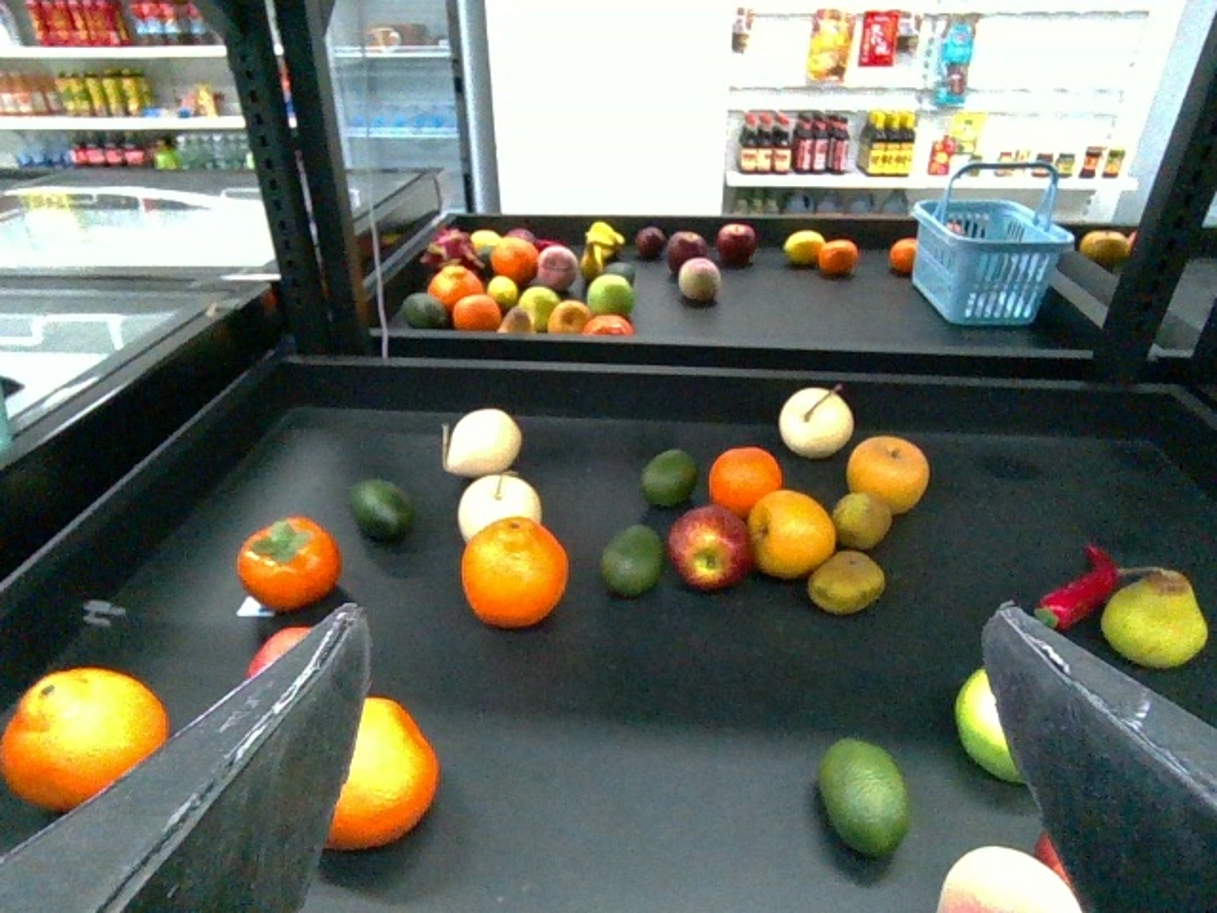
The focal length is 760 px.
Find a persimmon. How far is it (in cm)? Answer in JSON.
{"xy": [289, 560], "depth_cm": 67.4}
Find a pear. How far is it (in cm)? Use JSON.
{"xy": [1157, 617], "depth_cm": 62.2}
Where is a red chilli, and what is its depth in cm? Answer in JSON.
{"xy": [1081, 588], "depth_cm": 69.5}
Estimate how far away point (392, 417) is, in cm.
103.2
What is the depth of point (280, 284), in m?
1.065
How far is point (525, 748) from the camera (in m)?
0.579
